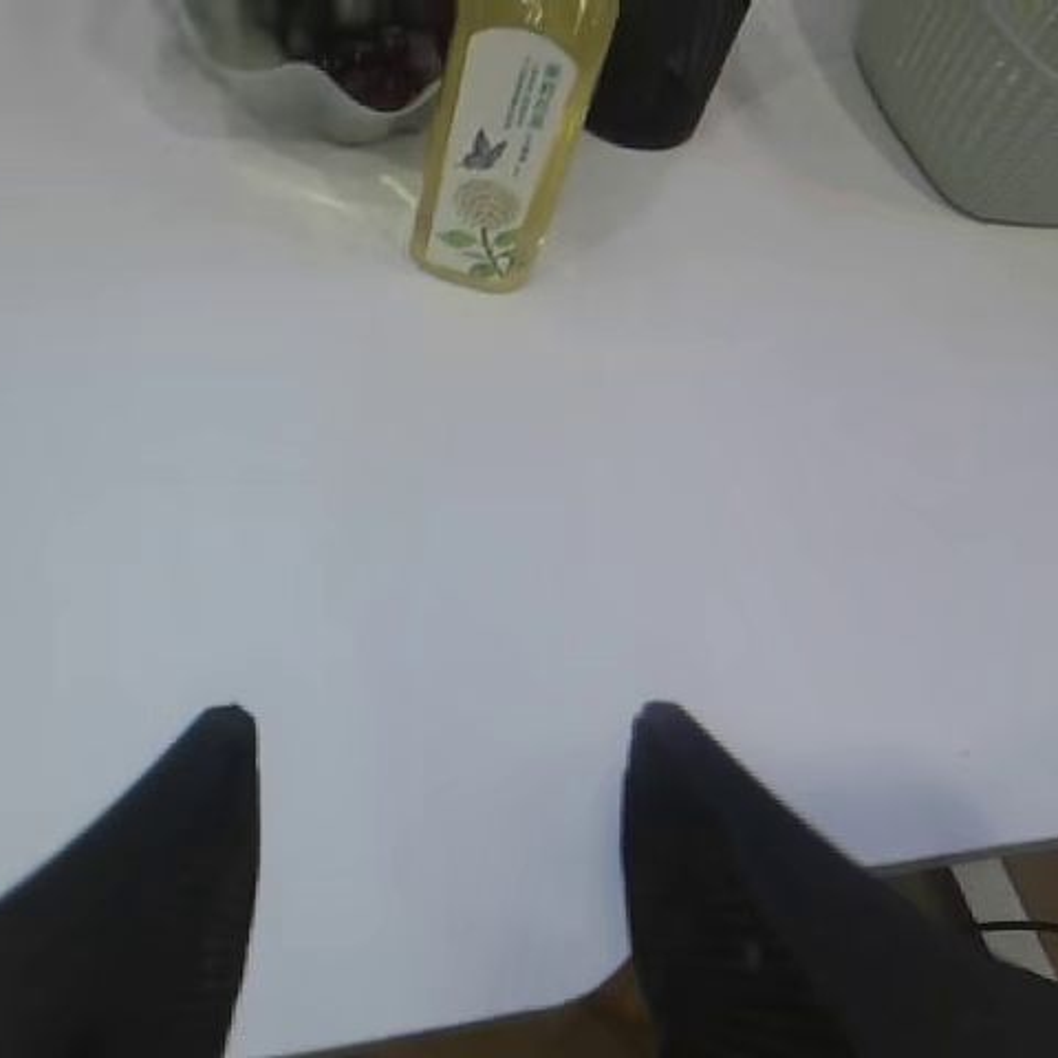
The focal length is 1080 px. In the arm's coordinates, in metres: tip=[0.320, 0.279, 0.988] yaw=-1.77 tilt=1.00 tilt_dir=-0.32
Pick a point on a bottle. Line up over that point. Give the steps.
Bottle: pixel (523, 56)
Going straight down, the gripper lands: below the image
Error right in the image: about 0.054 m
Error up in the image: about 0.329 m
Image right, in the arm's axes = (cos(yaw), sin(yaw)) = (cos(-1.77), sin(-1.77)) = (-0.198, -0.980)
Image up, in the arm's axes = (-sin(yaw), cos(yaw)) = (0.980, -0.198)
Move = error right * image right + error up * image up = 0.054 * (-0.198, -0.980) + 0.329 * (0.980, -0.198) = (0.312, -0.118) m
Goal = tip + move = (0.320, 0.279) + (0.312, -0.118) = (0.632, 0.161) m
Distance to move = sqrt(0.312^2 + (-0.118)^2) = 0.334 m
Lined up already (within 0.02 m)? 0.334 >= 0.02, so no
